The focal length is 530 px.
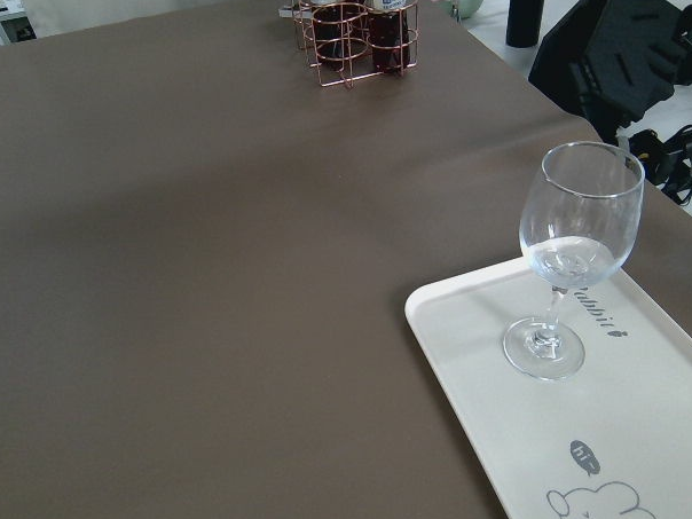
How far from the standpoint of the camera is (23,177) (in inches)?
31.26

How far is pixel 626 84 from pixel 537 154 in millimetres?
226

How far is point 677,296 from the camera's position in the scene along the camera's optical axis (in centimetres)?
51.6

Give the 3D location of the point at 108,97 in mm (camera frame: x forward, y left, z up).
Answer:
(967, 435, 296)

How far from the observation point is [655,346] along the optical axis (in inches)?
18.78

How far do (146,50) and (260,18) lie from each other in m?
0.26

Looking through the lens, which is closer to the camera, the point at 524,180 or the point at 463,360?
the point at 463,360

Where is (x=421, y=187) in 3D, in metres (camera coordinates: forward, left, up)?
(0.682, -0.096, 0.093)

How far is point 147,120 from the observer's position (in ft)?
2.90

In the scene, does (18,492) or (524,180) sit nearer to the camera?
(18,492)

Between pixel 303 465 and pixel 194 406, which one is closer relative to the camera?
pixel 303 465

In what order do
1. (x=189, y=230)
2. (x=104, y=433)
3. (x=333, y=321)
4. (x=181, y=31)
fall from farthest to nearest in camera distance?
(x=181, y=31) → (x=189, y=230) → (x=333, y=321) → (x=104, y=433)

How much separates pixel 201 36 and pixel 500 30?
2.255 feet

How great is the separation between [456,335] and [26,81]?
1.02 metres

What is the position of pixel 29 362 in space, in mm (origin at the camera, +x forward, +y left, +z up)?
(532, 321, -105)

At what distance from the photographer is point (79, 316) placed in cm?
57.1

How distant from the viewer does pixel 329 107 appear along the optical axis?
86.0 centimetres

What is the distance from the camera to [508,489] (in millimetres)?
399

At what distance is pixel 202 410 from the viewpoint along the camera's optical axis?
18.62 inches

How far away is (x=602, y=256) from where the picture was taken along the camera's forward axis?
1.191 feet

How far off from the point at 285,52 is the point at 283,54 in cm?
1.2

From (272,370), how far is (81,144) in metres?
0.58

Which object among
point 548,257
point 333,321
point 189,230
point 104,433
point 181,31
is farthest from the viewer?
point 181,31
